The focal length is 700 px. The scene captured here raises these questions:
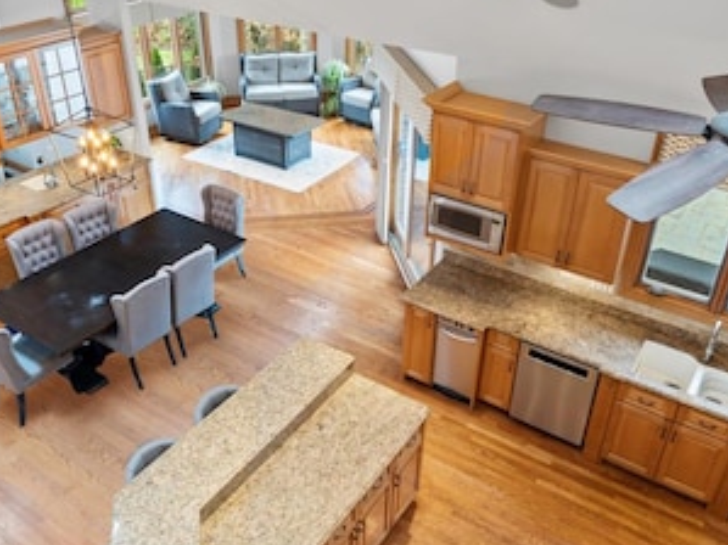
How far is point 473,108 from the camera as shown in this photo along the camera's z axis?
5117mm

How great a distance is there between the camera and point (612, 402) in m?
5.06

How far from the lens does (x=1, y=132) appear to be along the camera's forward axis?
696cm

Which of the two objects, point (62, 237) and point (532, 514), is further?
point (62, 237)

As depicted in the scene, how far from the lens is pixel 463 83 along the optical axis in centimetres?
543

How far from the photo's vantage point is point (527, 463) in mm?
5413

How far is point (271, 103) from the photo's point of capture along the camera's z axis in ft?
38.2

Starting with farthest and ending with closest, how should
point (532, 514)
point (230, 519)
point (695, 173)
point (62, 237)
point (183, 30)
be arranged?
point (183, 30), point (62, 237), point (532, 514), point (230, 519), point (695, 173)

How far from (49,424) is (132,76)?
172 inches

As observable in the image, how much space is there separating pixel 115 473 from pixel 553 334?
3.44 m

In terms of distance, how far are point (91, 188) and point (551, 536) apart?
5704 millimetres

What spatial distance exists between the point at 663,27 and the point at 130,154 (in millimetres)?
6319

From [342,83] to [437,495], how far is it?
27.7 ft

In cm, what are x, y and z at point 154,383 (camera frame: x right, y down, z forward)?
(-184, 97, 618)

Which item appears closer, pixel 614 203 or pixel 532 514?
pixel 614 203

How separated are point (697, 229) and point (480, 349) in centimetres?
177

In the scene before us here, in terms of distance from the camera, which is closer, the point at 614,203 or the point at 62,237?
the point at 614,203

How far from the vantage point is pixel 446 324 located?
5588 mm

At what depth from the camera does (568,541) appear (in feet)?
15.8

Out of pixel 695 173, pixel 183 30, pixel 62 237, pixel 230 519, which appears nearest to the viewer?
pixel 695 173

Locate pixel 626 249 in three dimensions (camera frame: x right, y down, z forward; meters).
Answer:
(1.89, -0.17, 5.08)

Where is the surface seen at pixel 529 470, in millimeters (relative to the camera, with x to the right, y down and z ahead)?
(1250, 1497, 5352)

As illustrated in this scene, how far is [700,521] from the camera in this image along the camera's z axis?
499 centimetres
